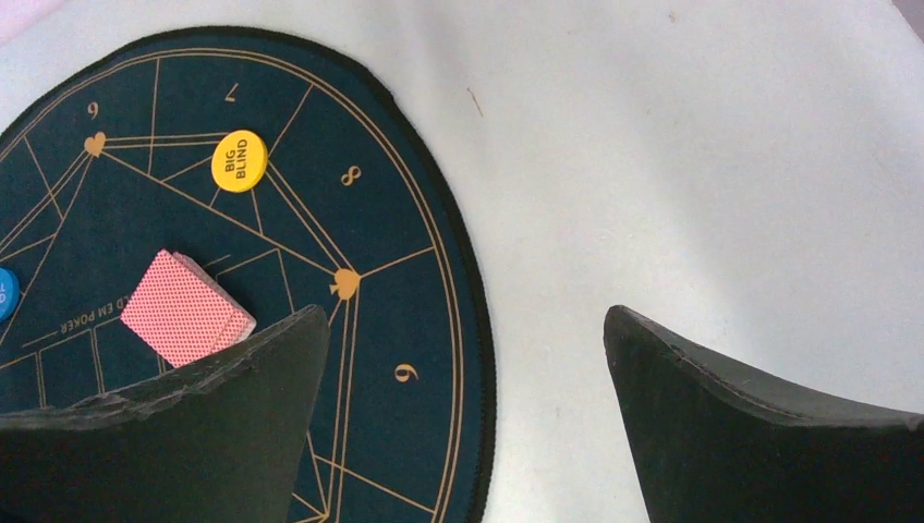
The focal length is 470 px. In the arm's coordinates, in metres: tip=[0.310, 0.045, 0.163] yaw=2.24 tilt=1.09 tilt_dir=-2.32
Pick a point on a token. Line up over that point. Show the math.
Token: at (239, 157)
Going straight down, the gripper lands at: (539, 333)
Gap right in the picture: about -0.230 m
Gap up in the picture: about 0.143 m
Picture right, in the arm's axes = (cos(yaw), sin(yaw)) = (cos(2.24), sin(2.24)) = (-0.620, 0.784)
Picture up, in the arm's axes = (-sin(yaw), cos(yaw)) = (-0.784, -0.620)
Move = gap right * picture right + gap up * picture up = -0.230 * (-0.620, 0.784) + 0.143 * (-0.784, -0.620) = (0.030, -0.269) m
Target = tip + move = (0.310, 0.045) + (0.030, -0.269) = (0.340, -0.224) m
Length of the move = sqrt(0.030^2 + (-0.269)^2) = 0.271 m
Lined up before moving (within 0.02 m)? 0.271 >= 0.02, so no
